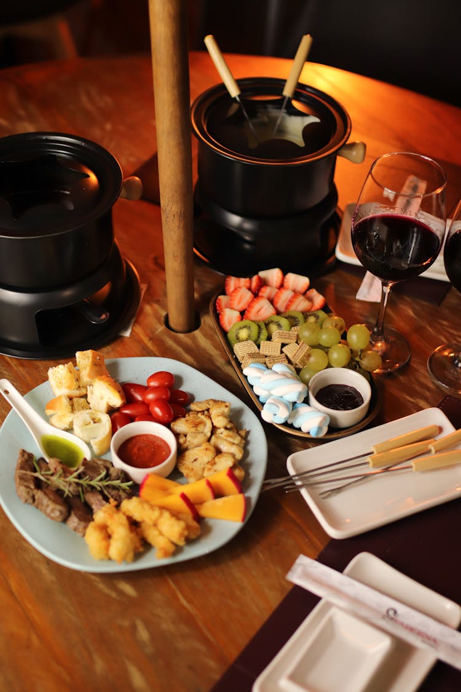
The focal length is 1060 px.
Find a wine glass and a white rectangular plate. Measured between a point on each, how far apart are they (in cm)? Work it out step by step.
Wine glass: pixel (397, 234), depth ≈ 96.2 cm
White rectangular plate: pixel (353, 259), depth ≈ 113.9 cm
Offset across the image ≈ 2.1 cm
Depth offset = 113.9 − 96.2 = 17.7 cm
Total distance = √(offset across the image² + depth offset²) = √(2.1² + 17.7²) = 17.8 cm
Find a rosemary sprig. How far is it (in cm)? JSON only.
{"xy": [78, 480], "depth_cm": 90.1}
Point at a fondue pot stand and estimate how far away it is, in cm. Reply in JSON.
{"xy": [268, 177], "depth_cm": 103.6}
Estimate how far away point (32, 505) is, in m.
0.899
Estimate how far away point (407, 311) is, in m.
1.120
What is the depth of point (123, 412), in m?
0.973
